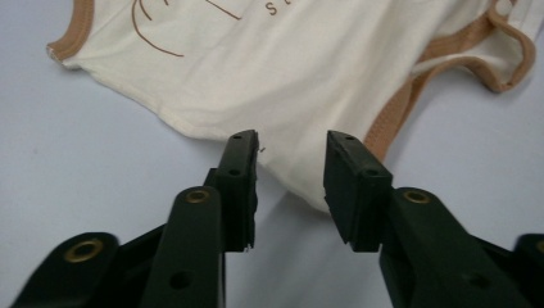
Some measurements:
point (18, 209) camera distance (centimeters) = 13.3
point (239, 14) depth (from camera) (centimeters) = 18.1
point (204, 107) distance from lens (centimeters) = 14.9
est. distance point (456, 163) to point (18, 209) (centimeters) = 20.9
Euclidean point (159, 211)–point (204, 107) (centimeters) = 5.8
